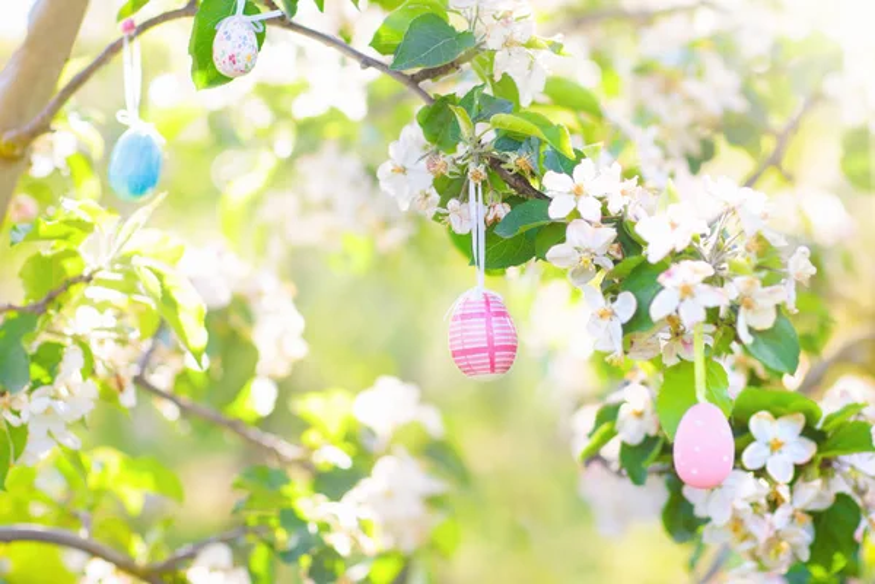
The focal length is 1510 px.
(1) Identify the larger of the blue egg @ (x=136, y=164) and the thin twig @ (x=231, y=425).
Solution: The thin twig.
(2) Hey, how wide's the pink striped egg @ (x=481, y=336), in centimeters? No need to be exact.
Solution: 3 centimetres.
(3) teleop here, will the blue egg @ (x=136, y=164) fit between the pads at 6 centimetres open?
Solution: Yes.
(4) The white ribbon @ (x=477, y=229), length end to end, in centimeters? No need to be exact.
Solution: 6 centimetres.
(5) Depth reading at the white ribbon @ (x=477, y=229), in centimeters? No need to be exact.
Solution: 76 centimetres.
